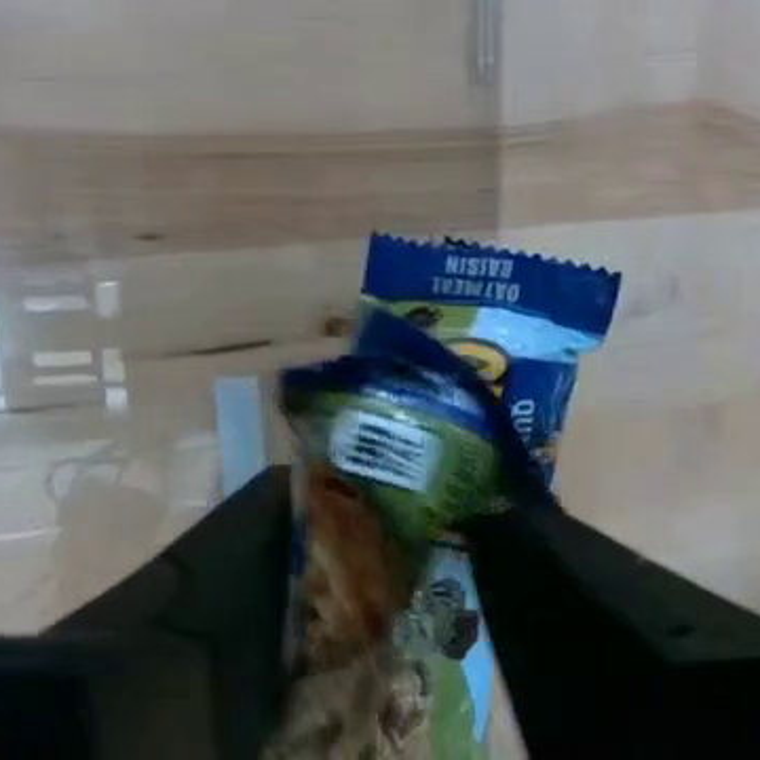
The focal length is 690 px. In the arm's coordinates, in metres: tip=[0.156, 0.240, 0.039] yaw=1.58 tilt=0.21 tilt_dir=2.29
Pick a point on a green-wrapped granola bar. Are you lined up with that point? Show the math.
Green-wrapped granola bar: at (378, 530)
Where the gripper would land: (392, 504)
Gap right in the picture ~ -0.008 m
Gap up in the picture ~ 0.007 m, ignoring height (the point only appears below the landing spot because of the viewpoint)
Picture right, in the arm's axes = (cos(yaw), sin(yaw)) = (cos(1.58), sin(1.58)) = (-0.009, 1.000)
Picture up, in the arm's axes = (-sin(yaw), cos(yaw)) = (-1.000, -0.009)
Move = gap right * picture right + gap up * picture up = -0.008 * (-0.009, 1.000) + 0.007 * (-1.000, -0.009) = (-0.007, -0.008) m
Target = tip + move = (0.156, 0.240) + (-0.007, -0.008) = (0.149, 0.232) m
Distance to move = sqrt((-0.007)**2 + (-0.008)**2) = 0.011 m
Lined up (within 0.02 m)? 0.011 < 0.02, so yes
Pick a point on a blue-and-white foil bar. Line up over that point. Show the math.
Blue-and-white foil bar: at (505, 326)
Where the gripper would land: (392, 504)
Gap right in the picture ~ 0.009 m
Gap up in the picture ~ 0.031 m
Picture right, in the arm's axes = (cos(yaw), sin(yaw)) = (cos(1.58), sin(1.58)) = (-0.009, 1.000)
Picture up, in the arm's axes = (-sin(yaw), cos(yaw)) = (-1.000, -0.009)
Move = gap right * picture right + gap up * picture up = 0.009 * (-0.009, 1.000) + 0.031 * (-1.000, -0.009) = (-0.031, 0.009) m
Target = tip + move = (0.156, 0.240) + (-0.031, 0.009) = (0.125, 0.249) m
Distance to move = sqrt((-0.031)**2 + 0.009**2) = 0.032 m
Lined up already (within 0.02 m)? 0.032 >= 0.02, so no
